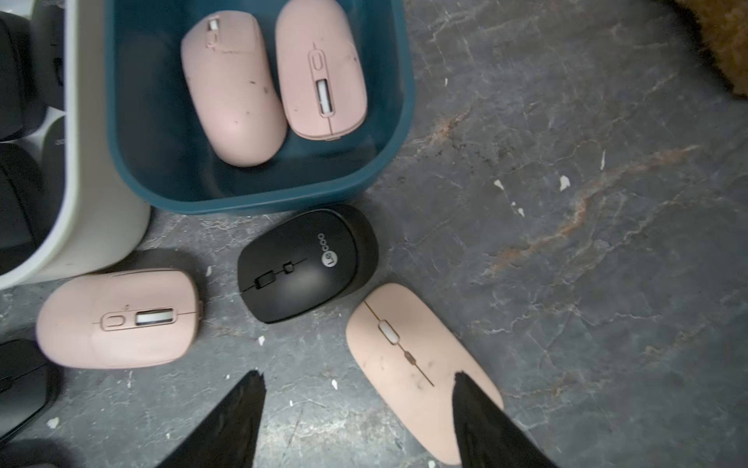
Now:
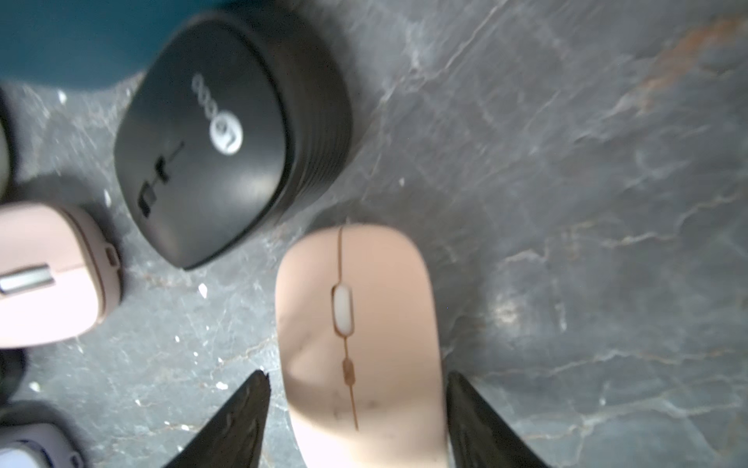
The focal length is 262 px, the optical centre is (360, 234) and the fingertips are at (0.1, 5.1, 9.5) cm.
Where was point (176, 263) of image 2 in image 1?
[261, 318]
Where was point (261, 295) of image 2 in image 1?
[303, 346]
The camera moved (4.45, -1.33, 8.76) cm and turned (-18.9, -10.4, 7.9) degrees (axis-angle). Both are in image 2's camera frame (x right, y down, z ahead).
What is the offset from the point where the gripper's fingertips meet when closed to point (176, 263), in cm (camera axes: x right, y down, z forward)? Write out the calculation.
In image 1: (261, 318)
Lens distortion: small
Without the rotation = (261, 318) rotated by (18.9, 10.4, -7.9) degrees = (322, 236)
Shift in x = 322 - 176 = 146 px
Pixels from centre = 322 - 360 = -38 px
Depth = (focal length × move right - pixels from centre × move ahead) / shift = (262 × 4.45 - (-38) × 8.76) / 146 = (1165.9 - (-332.88)) / 146 = 1498.78 / 146 = 10.3 cm
Right of the camera = (x - centre x) × depth / focal length = (176 - 360) × 10.3 / 262 = -7.2 cm
Down from the camera = (y - centre y) × depth / focal length = (263 - 234) × 10.3 / 262 = 1.1 cm
Offset = (right, down, depth) - fingertips = (-7.2, 1.1, 10.3) - (0.1, 5.1, 9.5) = (-7.3, -4.0, 0.8) cm
Would the fingertips close on that exact spot? no
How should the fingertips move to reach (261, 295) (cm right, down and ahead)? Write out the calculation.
In image 1: (303, 346)
Lens distortion: small
Without the rotation = (303, 346) rotated by (18.9, 10.4, -7.9) degrees = (363, 255)
Shift in x = 363 - 261 = 102 px
Pixels from centre = 363 - 360 = 3 px
Depth = (focal length × move right - pixels from centre × move ahead) / shift = (262 × 4.45 - 3 × 8.76) / 102 = (1165.9 - 26.28) / 102 = 1139.62 / 102 = 11.2 cm
Right of the camera ≈ -4.2 cm
Down from the camera ≈ 2.4 cm
Offset = (right, down, depth) - fingertips = (-4.2, 2.4, 11.2) - (0.1, 5.1, 9.5) = (-4.3, -2.7, 1.7) cm
Would the fingertips close on that exact spot? no
